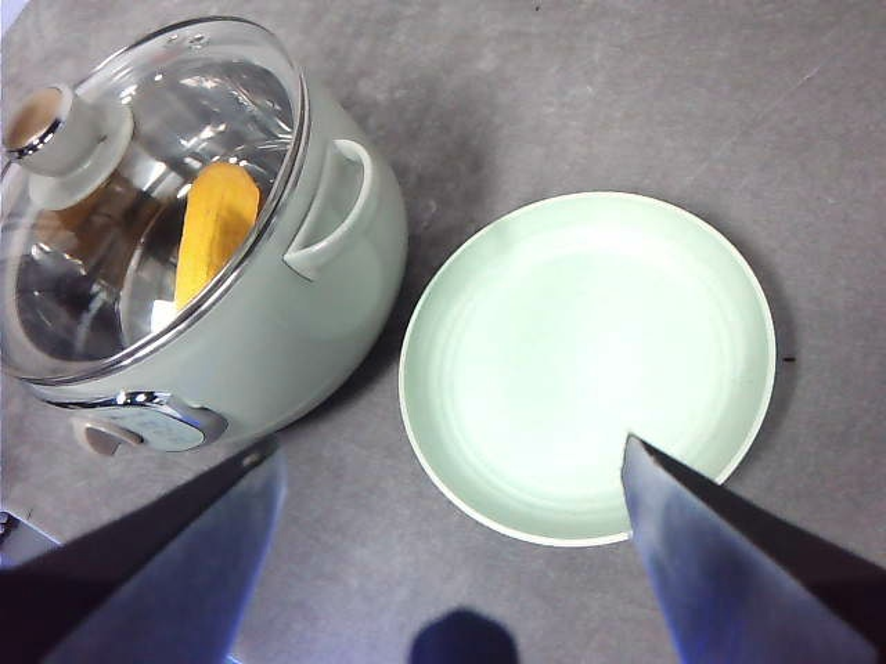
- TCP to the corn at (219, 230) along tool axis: 27.4 cm.
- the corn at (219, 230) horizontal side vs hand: Left.
